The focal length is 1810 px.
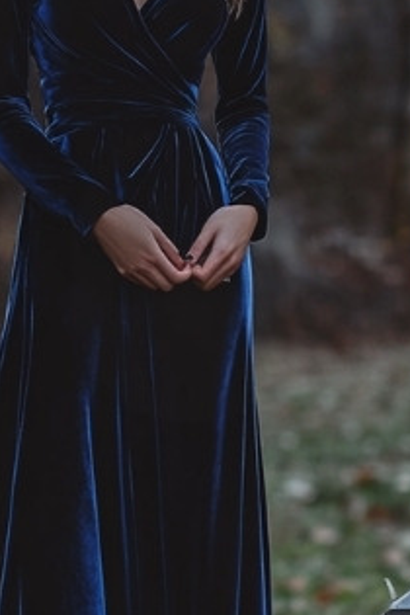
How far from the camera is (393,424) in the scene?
1010 cm

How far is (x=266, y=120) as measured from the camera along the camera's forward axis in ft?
11.9

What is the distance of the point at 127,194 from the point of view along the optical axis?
341 centimetres

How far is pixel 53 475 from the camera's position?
3.37 m

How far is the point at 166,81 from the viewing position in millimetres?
3464

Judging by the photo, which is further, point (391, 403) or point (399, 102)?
point (399, 102)

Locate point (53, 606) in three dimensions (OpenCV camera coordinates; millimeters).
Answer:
(-281, 554, 3345)

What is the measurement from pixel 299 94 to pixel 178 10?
1503 centimetres

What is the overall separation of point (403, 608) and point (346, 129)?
17424 millimetres

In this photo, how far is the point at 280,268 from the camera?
15.2 meters

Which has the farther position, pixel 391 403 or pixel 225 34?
pixel 391 403

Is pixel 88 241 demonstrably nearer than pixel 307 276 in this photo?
Yes

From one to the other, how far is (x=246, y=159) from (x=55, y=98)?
391mm

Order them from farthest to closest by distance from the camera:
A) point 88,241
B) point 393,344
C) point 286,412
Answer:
1. point 393,344
2. point 286,412
3. point 88,241

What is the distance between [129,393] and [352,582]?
12.7ft

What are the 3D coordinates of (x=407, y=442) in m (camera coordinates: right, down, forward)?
(1.07, 0.72, 9.67)

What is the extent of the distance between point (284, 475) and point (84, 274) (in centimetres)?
573

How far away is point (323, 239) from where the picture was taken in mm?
17325

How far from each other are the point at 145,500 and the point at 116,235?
527mm

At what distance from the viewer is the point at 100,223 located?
3266 mm

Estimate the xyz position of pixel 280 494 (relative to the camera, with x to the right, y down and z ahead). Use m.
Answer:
(0.36, 0.90, 8.67)

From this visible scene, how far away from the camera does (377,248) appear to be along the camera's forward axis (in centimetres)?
1810

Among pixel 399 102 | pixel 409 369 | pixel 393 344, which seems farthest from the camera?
pixel 399 102
